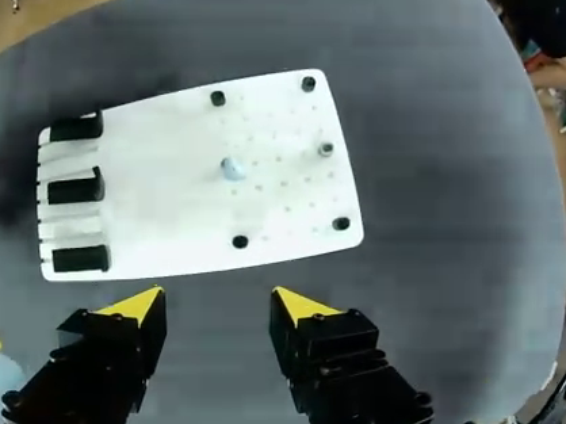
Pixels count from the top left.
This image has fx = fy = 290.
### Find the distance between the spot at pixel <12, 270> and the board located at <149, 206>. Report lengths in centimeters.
19.2 cm

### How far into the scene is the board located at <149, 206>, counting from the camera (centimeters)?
21.8 cm

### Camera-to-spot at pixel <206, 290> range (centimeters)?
22.1 cm

